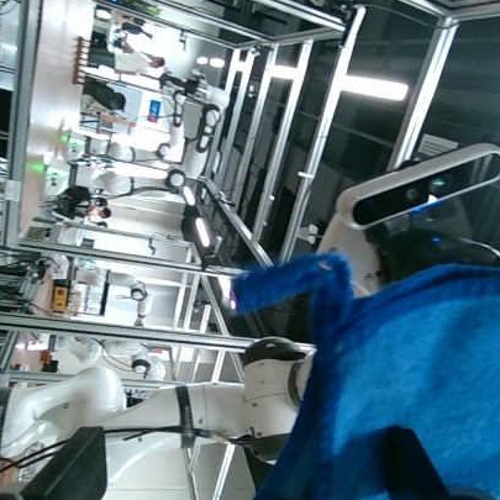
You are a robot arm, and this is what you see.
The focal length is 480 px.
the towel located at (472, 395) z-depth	14.4 centimeters
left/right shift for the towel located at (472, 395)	right: 6.9 centimeters
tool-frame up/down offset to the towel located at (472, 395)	up: 2.7 centimeters
